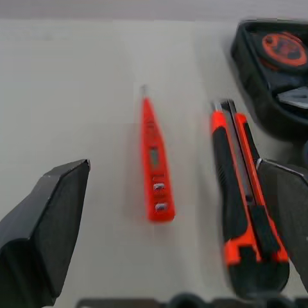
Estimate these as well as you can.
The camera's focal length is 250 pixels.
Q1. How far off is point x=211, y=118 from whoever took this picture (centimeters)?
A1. Close to 19.2 centimeters.

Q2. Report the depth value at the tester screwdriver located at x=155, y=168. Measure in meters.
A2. Its depth is about 0.162 meters.

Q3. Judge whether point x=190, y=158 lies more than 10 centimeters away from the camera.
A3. Yep.

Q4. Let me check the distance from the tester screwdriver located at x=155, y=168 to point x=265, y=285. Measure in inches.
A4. My estimate is 3.5 inches.

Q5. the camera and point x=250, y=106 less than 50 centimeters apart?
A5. Yep.

